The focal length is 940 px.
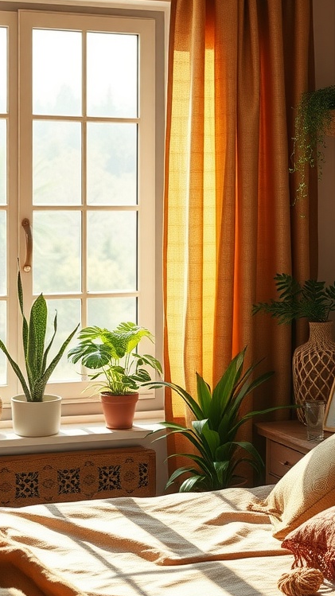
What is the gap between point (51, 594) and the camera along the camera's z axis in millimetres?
1968

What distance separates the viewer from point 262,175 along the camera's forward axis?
4.21 metres

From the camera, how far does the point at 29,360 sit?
384 cm

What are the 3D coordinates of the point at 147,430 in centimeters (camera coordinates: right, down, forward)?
(-8, 56, 404)

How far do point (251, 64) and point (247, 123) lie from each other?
0.26 m

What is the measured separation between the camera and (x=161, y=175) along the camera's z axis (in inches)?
168

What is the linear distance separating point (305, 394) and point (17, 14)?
202 cm

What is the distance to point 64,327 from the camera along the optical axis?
420 cm

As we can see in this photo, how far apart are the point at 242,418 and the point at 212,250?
0.73 m

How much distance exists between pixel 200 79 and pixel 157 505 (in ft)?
6.20

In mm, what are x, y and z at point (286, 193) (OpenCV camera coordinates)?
(517, -454, 4104)

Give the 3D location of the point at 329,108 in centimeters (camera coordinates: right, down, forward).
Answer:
(69, -81, 399)

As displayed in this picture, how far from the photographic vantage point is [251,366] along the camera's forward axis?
13.2ft

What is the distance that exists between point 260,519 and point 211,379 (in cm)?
133

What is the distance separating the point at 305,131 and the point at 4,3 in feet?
4.61

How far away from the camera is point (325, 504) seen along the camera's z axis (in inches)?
104

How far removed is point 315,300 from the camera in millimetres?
4032

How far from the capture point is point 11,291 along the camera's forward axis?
4082mm
